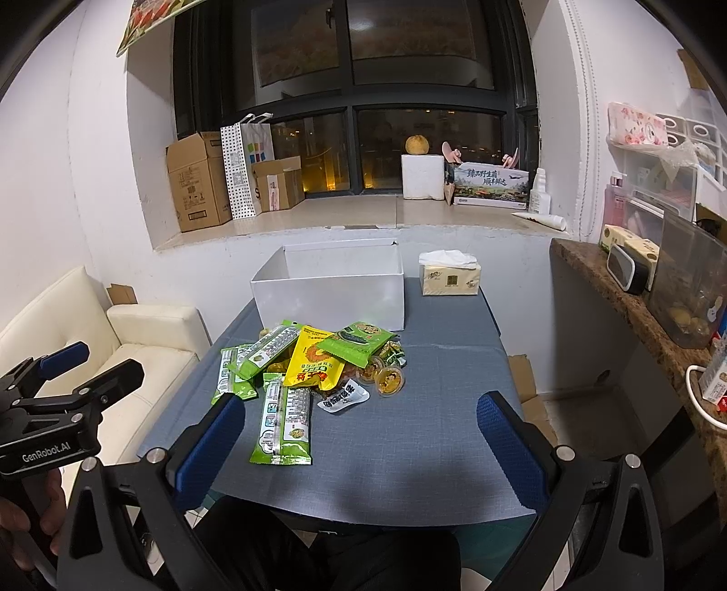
how much farther is the spot at pixel [499, 266] compared to the spot at pixel [532, 442]
No need to be exact.
65 centimetres.
Give me the range from the camera to the spot at pixel [341, 434]. No need to be exact.
35 centimetres.
If you stretched a string from the spot at pixel [280, 231] straight to the spot at pixel [341, 434], how long would it be? No need to be exact.
61 centimetres.
depth from camera for the spot at pixel [280, 231]
No need to be exact.
76 centimetres.
